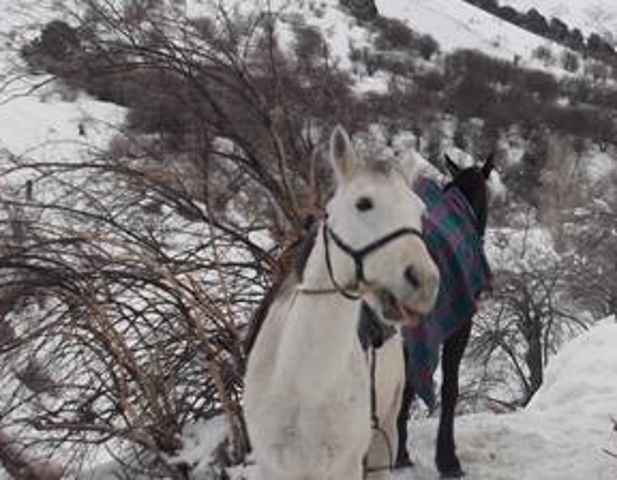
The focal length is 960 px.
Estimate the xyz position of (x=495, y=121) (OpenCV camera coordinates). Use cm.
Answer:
(752, -478, 3838)

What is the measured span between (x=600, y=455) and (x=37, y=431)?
418 centimetres

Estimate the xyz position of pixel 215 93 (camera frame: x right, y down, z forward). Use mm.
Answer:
(-718, -1133, 7395)

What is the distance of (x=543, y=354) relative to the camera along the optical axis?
21972 mm

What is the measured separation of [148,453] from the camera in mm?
7010

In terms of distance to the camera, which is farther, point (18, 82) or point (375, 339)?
point (18, 82)

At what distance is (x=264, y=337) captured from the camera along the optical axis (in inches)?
159

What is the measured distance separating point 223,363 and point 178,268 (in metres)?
0.78

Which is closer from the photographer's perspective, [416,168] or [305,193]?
[416,168]

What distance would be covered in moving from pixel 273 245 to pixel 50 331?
6.18 ft

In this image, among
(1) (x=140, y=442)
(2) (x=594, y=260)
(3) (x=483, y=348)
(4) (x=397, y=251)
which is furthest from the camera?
(2) (x=594, y=260)

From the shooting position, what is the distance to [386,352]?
4.44 meters

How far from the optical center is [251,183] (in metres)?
7.91

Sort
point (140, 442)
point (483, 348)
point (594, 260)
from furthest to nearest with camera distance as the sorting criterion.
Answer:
point (594, 260) > point (483, 348) > point (140, 442)

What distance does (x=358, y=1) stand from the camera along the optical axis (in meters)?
58.0

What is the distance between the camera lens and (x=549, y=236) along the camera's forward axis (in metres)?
27.7

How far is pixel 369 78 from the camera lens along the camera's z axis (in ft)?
124

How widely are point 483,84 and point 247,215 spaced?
37986mm

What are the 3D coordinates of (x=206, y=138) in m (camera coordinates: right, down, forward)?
(-0.78, -0.78, 7.38)

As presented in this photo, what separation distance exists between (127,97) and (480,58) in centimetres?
4538

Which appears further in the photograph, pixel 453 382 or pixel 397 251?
pixel 453 382

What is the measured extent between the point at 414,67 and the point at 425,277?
151 feet

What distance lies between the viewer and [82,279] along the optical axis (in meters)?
6.94
